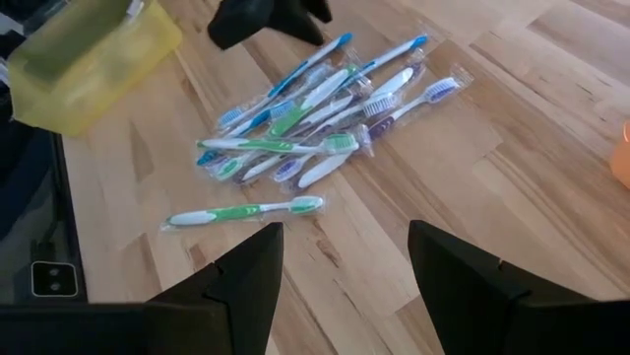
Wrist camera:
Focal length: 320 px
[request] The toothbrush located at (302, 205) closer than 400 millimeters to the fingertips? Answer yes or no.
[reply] yes
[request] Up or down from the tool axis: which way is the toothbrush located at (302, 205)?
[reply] down
